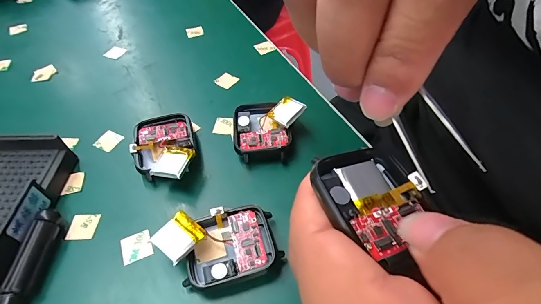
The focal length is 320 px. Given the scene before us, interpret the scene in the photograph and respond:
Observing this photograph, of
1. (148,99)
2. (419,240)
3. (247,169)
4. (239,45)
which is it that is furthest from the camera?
(239,45)

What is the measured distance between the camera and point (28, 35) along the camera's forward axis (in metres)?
0.32

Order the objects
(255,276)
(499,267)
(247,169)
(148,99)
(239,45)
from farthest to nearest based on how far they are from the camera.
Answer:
(239,45), (148,99), (247,169), (255,276), (499,267)

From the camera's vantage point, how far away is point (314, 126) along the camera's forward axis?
0.728ft

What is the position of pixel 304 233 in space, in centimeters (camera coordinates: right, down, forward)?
(1.1, 2.5, 9.8)

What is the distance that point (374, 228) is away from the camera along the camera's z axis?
10.3cm

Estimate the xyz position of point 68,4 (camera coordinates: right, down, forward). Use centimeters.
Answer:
(-22.5, -16.4, 35.6)

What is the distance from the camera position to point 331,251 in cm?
9.0

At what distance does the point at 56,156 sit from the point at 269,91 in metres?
0.15

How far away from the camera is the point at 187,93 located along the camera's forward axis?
9.77 inches

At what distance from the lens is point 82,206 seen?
187mm

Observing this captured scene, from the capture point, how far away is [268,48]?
28.0 cm

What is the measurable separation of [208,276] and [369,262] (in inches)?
3.54

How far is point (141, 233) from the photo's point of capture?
0.17m

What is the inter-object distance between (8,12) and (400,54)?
0.43 meters

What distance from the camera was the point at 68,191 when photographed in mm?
194

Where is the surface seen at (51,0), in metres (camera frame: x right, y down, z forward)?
(-0.249, -0.173, 0.364)

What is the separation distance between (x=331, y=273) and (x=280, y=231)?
88mm

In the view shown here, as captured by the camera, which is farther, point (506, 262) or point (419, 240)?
point (419, 240)

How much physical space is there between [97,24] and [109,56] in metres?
0.06

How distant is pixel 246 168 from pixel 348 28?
12.1cm

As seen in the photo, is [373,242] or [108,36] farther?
[108,36]

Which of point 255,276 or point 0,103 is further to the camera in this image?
point 0,103
